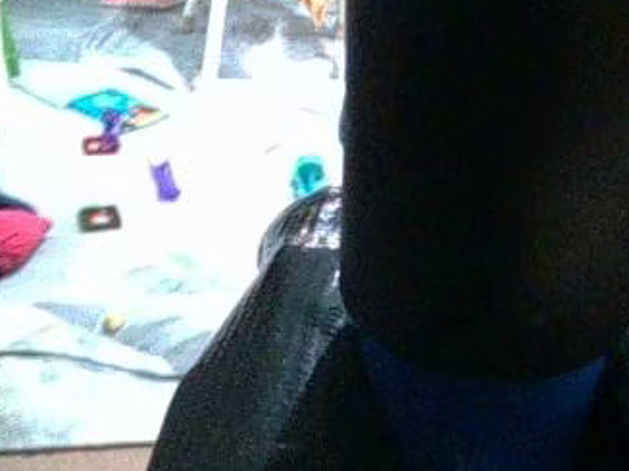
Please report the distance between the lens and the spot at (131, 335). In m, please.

In camera coordinates, the spot at (131, 335) has a depth of 1.309m.

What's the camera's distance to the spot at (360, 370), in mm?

Relative to the camera, the spot at (360, 370) sits at a depth of 64mm.

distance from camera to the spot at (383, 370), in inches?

From where the picture was taken, the spot at (383, 370) is about 2.5in away.

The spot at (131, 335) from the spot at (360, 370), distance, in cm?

The vector from the spot at (131, 335) to the spot at (360, 370) has a length of 128.9cm.

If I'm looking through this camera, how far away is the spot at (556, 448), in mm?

In camera coordinates, the spot at (556, 448) has a depth of 64mm.

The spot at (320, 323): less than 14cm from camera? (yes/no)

Yes

